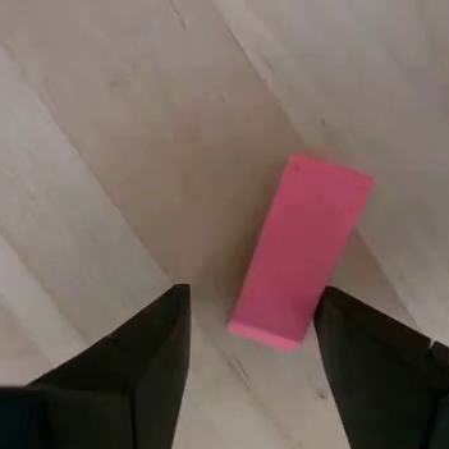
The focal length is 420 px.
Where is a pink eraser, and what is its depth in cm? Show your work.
Pixel: (301, 251)
Endpoints: (263, 343), (333, 164)
Size in the image = √((333 - 263)² + (343 - 164)²) = 192 px
Physical size ≈ 4.6 cm
Distance from the camera = focal length × physical size / size in the image = 420 × 4.6 / 192 = 10.1 cm
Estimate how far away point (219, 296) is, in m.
0.108
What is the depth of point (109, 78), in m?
0.098
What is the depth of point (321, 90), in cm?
9.4
